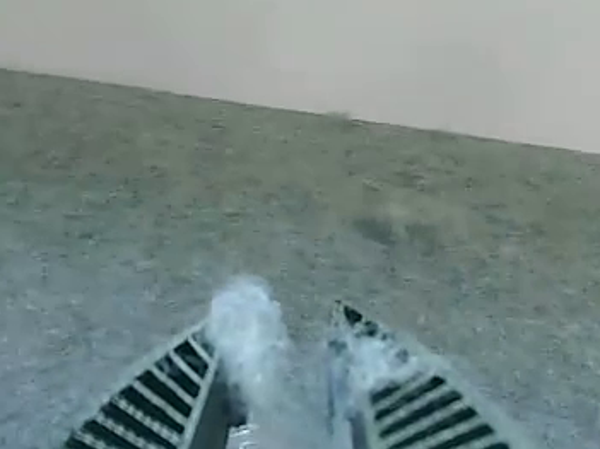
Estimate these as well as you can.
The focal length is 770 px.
Comparing the point at x=88, y=130 and the point at x=363, y=388, the more distant object is the point at x=88, y=130.
The point at x=243, y=82 lies at a distance from the point at x=363, y=388 of about 37cm.
From where the picture was taken, the point at x=200, y=145 is about 42cm away.
The image puts the point at x=243, y=82 at a depth of 47cm.
The distance between the lens and the point at x=76, y=127 is 43cm.
The point at x=570, y=161 has a depth from the camera of 45cm.
